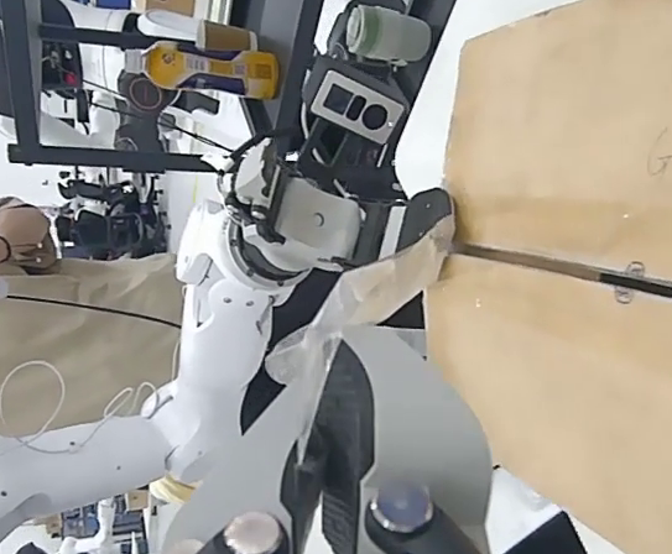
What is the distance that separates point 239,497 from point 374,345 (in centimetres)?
3.7

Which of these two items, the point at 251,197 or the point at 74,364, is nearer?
the point at 251,197

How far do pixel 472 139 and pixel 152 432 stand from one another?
47.0 cm

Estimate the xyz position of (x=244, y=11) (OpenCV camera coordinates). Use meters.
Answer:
(-0.154, -0.438, 1.030)

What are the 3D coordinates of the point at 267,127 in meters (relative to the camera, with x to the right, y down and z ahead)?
(-0.104, -0.220, 0.925)

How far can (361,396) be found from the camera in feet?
0.33

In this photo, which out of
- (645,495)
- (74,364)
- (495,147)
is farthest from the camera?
(74,364)

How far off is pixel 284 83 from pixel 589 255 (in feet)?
2.09

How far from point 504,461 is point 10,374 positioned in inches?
34.38

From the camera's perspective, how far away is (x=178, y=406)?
0.64 m

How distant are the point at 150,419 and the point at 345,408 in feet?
1.98

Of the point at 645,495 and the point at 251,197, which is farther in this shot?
the point at 251,197

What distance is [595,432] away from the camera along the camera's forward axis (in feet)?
0.89

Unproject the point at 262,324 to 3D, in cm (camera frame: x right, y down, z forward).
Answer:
(-7.2, 4.9, 57.8)

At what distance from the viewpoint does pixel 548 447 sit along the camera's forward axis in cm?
29.8

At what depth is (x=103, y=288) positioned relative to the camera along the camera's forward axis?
1011 millimetres

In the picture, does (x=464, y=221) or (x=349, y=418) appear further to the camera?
(x=464, y=221)

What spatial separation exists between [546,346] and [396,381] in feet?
0.74

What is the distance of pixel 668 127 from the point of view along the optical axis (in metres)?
0.23

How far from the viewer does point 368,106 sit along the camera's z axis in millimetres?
420

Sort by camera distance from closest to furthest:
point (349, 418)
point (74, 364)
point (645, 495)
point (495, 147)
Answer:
point (349, 418) < point (645, 495) < point (495, 147) < point (74, 364)

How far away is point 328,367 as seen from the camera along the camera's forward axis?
111 mm

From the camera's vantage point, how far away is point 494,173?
0.34 m
